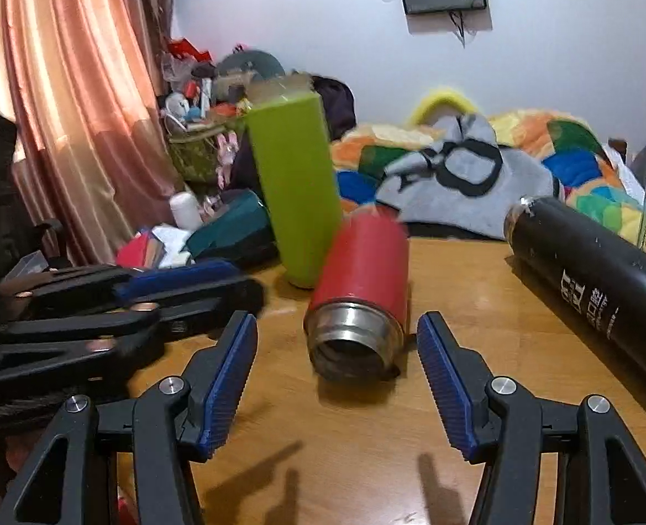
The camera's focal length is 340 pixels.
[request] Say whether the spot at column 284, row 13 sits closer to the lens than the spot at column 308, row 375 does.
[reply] no
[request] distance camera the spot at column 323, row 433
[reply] 177mm
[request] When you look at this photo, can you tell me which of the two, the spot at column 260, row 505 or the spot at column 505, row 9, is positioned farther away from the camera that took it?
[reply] the spot at column 505, row 9
